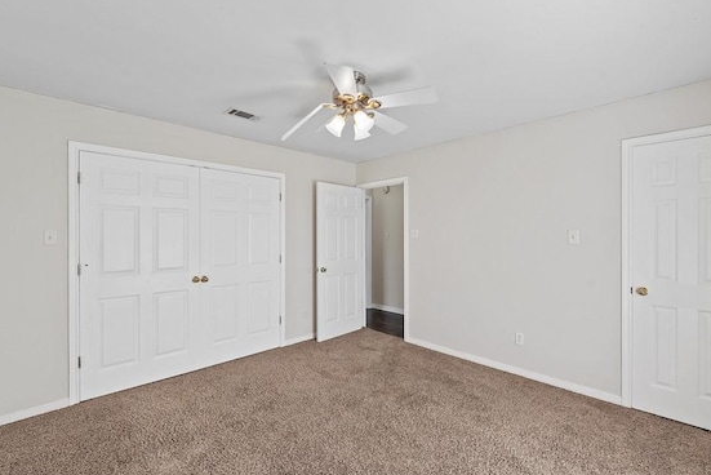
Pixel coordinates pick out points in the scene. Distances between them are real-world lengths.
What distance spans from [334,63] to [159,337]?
2.76 meters

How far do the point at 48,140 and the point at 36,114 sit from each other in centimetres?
19

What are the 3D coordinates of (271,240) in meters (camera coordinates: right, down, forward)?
(-0.95, 0.04, 3.89)

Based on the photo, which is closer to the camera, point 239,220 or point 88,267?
point 88,267

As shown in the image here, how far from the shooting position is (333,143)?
378 cm

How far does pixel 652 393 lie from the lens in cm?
247

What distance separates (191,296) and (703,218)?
4.11 meters

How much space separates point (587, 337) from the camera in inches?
109

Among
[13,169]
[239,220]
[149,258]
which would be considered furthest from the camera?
[239,220]

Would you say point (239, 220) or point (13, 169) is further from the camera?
point (239, 220)

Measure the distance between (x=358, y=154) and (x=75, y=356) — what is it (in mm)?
3342

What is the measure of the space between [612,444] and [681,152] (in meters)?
2.01

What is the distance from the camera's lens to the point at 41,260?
2.54 meters

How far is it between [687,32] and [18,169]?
4201 mm

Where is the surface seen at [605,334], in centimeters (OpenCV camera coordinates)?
(199, 77, 268)

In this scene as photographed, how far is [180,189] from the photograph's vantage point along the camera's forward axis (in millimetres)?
3200

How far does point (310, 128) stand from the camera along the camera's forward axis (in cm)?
326

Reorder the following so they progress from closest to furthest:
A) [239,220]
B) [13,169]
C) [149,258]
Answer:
[13,169] → [149,258] → [239,220]

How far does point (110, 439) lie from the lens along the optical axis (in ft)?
7.18

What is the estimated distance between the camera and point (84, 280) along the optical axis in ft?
8.89

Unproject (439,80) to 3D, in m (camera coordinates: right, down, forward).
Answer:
(0.56, -1.05, 2.26)

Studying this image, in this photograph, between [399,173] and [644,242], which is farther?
[399,173]

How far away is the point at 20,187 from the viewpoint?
245cm
